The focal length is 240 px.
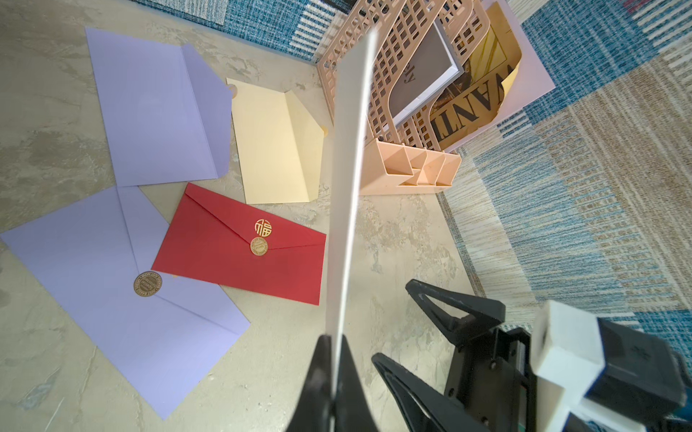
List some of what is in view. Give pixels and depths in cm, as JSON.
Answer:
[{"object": "sealed red envelope", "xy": [243, 246], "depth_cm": 33.1}]

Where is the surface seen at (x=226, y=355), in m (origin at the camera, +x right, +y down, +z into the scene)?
(-0.124, 0.158, 0.280)

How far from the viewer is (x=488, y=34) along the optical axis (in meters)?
0.501

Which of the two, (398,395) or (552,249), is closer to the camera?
(398,395)

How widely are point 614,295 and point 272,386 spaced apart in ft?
2.180

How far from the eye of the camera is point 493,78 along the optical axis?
500 mm

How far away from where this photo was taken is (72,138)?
0.876 ft

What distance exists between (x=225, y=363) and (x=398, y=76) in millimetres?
533

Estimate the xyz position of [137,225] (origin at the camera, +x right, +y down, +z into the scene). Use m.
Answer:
(-0.222, 0.017, 0.273)

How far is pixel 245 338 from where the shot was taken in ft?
0.970

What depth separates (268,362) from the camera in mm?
301

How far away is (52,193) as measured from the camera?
9.56 inches

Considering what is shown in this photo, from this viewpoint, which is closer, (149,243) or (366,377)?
(366,377)

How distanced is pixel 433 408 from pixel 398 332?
296 mm

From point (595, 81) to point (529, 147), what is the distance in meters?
0.145

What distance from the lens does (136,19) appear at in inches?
14.10

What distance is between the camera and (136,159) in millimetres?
294

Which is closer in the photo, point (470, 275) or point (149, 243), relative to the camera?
point (149, 243)
